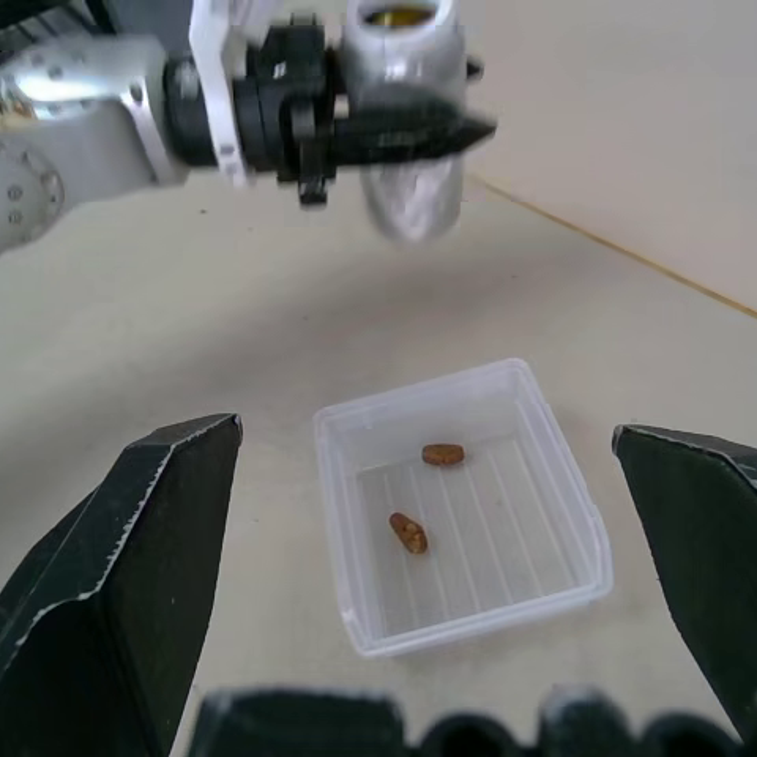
the box range from camera: 27 cm
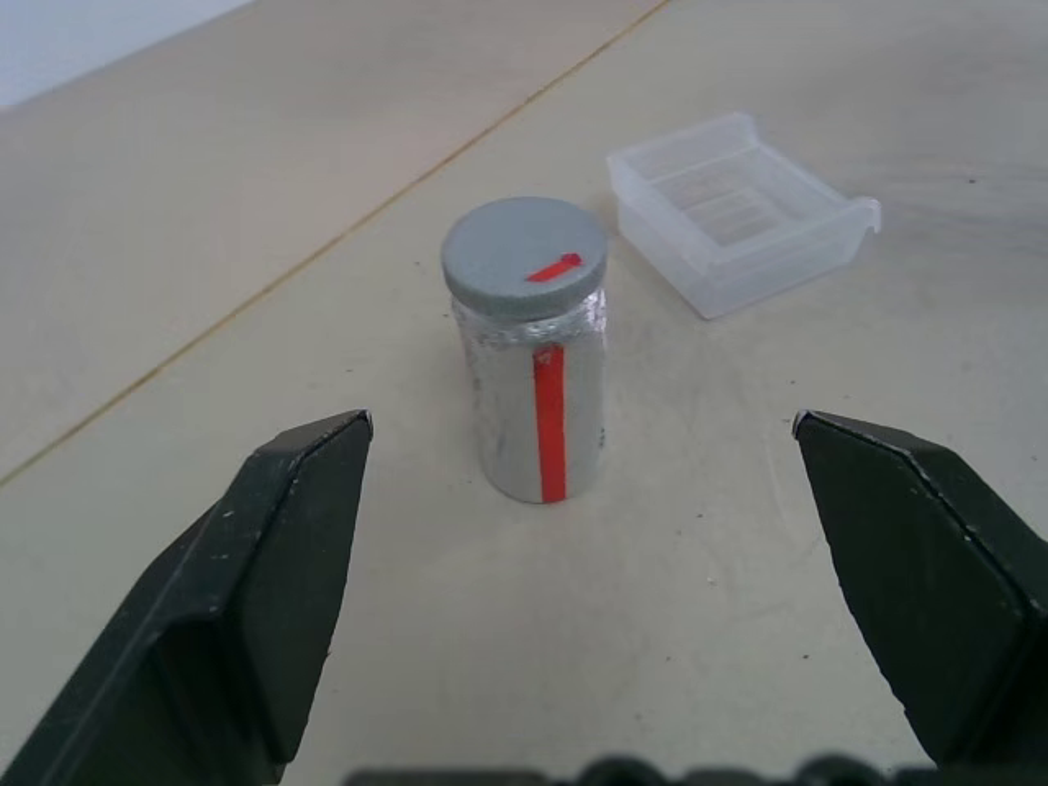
the round grey lid range from camera: 18 cm
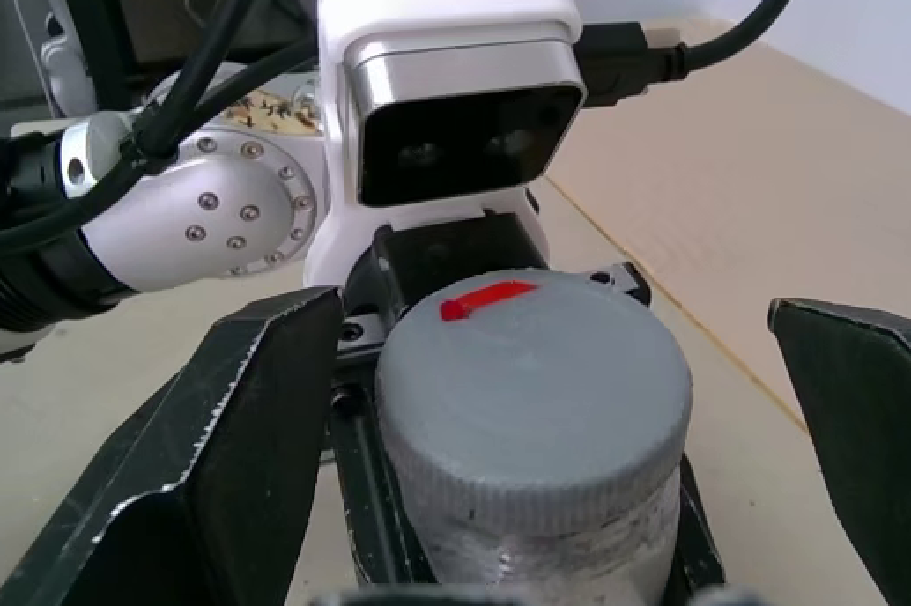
the grey ribbed lid range from camera: 9 cm
